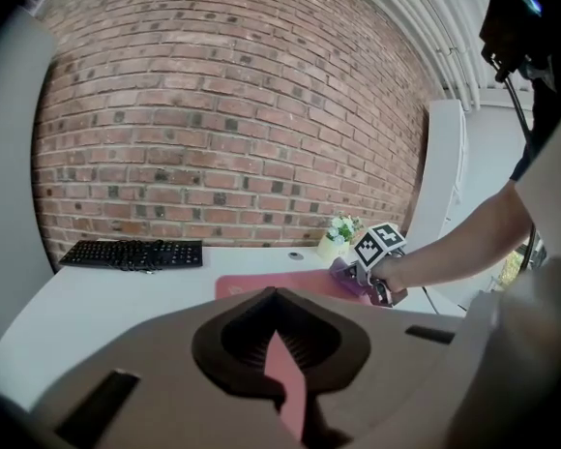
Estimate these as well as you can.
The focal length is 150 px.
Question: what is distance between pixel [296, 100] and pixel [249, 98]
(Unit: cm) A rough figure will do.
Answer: 17

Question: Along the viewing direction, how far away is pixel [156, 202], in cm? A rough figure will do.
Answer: 37

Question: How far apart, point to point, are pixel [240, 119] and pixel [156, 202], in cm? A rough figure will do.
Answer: 37

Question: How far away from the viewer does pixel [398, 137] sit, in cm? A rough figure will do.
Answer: 68

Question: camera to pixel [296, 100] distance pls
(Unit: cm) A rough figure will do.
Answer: 41

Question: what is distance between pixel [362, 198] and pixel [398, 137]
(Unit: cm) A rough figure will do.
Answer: 49

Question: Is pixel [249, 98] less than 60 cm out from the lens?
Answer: Yes.

